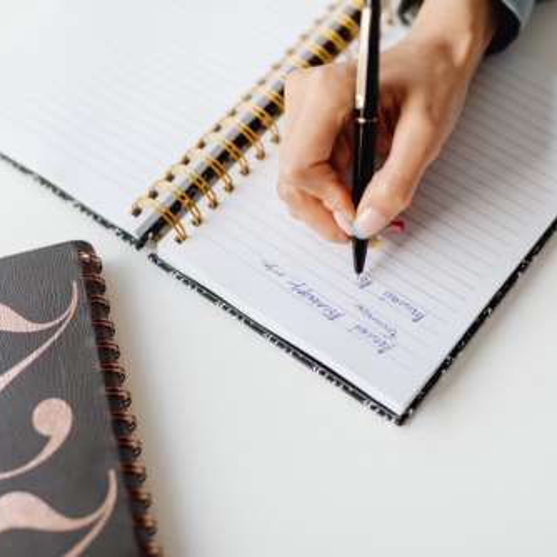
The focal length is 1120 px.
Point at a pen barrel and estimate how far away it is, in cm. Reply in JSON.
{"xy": [362, 155], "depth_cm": 50.7}
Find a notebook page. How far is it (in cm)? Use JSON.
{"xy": [437, 240], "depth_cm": 53.2}
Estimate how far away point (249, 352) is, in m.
0.521
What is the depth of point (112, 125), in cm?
57.2
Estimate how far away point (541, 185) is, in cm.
54.1
